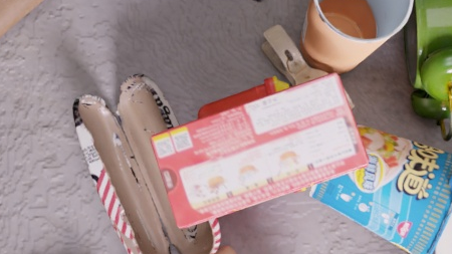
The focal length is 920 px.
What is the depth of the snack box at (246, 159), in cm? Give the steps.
Opposite edges: (163, 183), (354, 116)
Actual span ≈ 15.4 cm
Span in the image = √((354 - 163)² + (183 - 116)²) = 202 px
Depth = focal length · actual span / span in the image = 920 · 15.4 / 202 = 70.1 cm
